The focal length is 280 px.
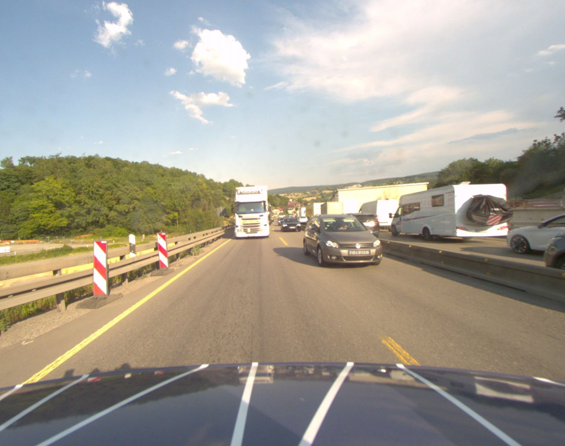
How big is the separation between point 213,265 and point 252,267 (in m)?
1.50

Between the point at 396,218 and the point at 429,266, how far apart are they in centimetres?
1187

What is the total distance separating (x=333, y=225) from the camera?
10950 mm

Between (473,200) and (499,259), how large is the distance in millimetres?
4323

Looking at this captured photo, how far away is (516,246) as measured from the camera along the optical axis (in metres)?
10.4

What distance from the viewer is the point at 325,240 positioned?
904cm

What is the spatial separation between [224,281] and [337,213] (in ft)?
112

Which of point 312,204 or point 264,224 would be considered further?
point 312,204

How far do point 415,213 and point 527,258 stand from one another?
7059 mm

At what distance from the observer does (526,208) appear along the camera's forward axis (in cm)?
5082

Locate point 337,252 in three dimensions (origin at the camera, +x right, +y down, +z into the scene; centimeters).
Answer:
(159, 87, 863)

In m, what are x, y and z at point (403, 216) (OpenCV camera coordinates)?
(7.38, -0.40, 18.37)

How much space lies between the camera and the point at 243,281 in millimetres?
7281

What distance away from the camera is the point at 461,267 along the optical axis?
7.21m

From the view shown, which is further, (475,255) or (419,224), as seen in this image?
(419,224)

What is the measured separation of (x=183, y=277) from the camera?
26.0ft

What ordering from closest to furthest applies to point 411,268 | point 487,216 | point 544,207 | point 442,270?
point 442,270 < point 411,268 < point 487,216 < point 544,207

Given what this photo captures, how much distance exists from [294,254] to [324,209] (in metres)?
30.8

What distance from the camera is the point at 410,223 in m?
17.5

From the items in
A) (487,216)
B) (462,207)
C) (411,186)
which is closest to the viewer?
(487,216)

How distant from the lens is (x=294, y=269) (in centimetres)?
888

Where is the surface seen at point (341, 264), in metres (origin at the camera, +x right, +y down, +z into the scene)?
(1.89, 1.37, 9.49)

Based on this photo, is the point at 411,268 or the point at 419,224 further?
the point at 419,224
